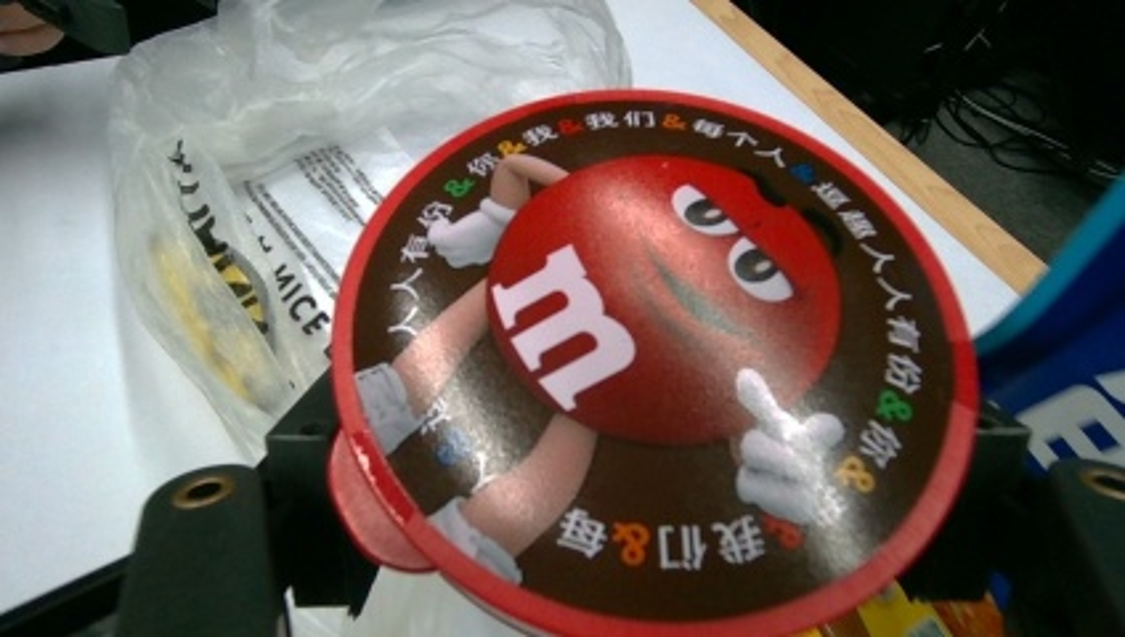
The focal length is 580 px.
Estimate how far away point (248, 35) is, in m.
0.305
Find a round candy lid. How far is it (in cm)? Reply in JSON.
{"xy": [654, 372], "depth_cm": 6.9}
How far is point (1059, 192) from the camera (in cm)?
142.2
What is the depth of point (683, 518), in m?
0.061
